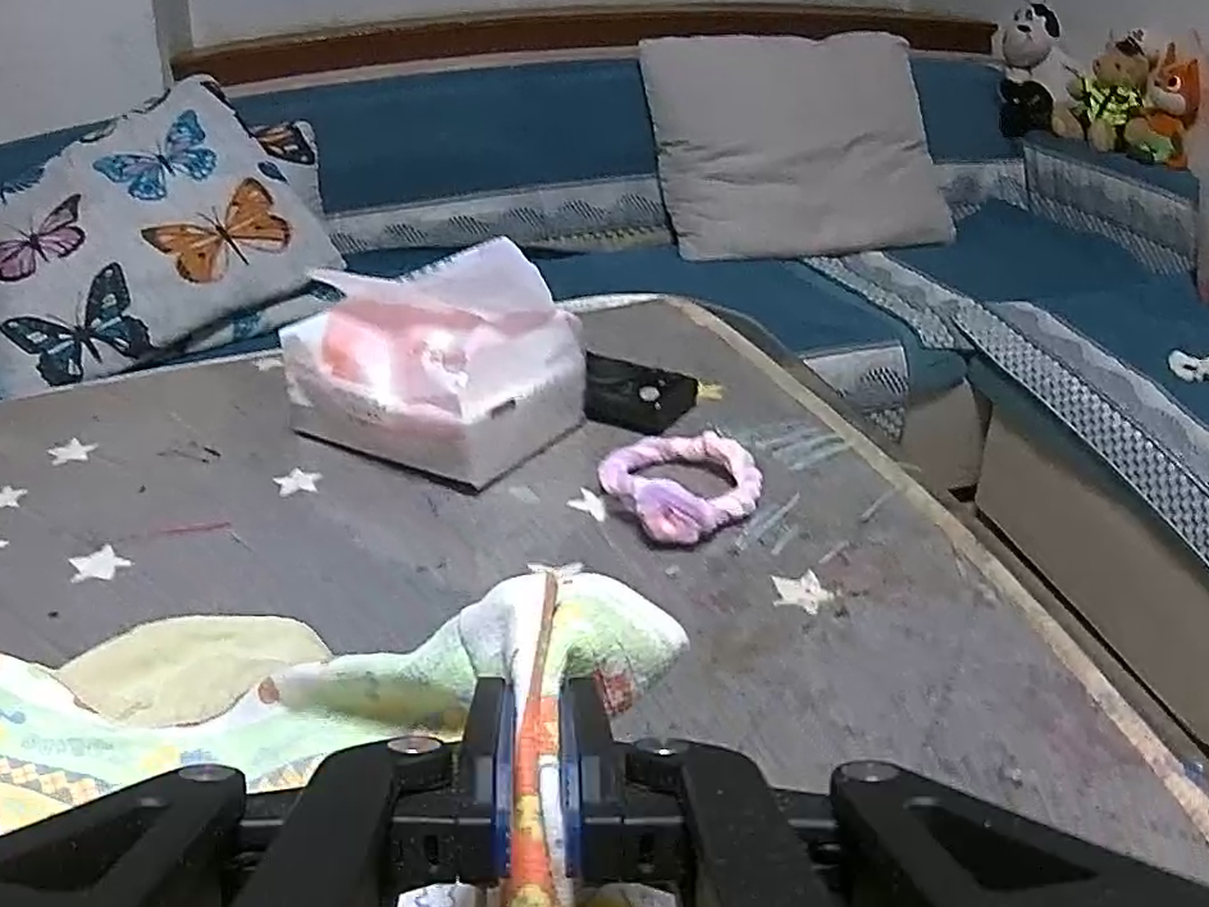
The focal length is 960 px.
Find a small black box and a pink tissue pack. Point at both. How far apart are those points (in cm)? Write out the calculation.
Small black box: pixel (642, 393), depth ≈ 44.4 cm
Pink tissue pack: pixel (437, 374), depth ≈ 39.8 cm
Difference in the image plane ≈ 9.2 cm
Depth difference = 44.4 - 39.8 = 4.6 cm
Straight-line distance = sqrt(difference in the image plane^2 + depth difference^2) = sqrt(9.2^2 + 4.6^2) = 10.3 cm
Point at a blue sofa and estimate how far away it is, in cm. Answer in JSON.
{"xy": [1109, 355], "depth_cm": 123.6}
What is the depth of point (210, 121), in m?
1.55
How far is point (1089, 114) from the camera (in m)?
1.75
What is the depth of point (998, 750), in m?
0.25
